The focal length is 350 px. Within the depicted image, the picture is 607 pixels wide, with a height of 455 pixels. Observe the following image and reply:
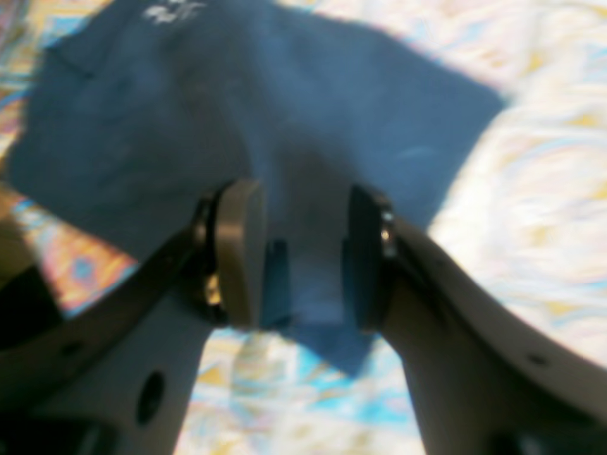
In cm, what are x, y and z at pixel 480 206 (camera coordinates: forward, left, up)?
(20.4, -10.4, 1.2)

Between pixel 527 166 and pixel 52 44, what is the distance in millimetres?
333

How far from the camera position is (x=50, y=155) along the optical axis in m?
0.219

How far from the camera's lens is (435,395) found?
0.073 metres

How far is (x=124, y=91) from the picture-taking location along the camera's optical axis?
0.216m

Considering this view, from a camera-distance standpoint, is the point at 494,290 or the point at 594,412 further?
the point at 494,290

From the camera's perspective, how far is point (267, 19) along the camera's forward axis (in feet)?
0.699

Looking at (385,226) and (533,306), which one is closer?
(385,226)

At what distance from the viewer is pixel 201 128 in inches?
8.17

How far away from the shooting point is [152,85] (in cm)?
21.4

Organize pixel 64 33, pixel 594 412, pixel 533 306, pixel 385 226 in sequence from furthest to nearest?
pixel 64 33 → pixel 533 306 → pixel 385 226 → pixel 594 412

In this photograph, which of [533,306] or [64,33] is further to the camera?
[64,33]

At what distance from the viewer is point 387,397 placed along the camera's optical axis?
199mm

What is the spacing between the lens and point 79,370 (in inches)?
2.01

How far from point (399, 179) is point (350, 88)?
0.060m

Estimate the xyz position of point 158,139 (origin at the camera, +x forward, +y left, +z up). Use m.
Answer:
(0.210, 0.088, 0.053)

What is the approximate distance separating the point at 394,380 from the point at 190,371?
14.9 centimetres

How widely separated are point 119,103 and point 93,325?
196 mm

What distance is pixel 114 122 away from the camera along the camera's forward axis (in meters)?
0.214

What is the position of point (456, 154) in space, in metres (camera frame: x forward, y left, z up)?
(0.204, -0.090, 0.043)

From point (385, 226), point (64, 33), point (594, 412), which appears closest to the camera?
point (594, 412)

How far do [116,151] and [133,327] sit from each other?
0.184 m

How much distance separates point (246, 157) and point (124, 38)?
116 mm
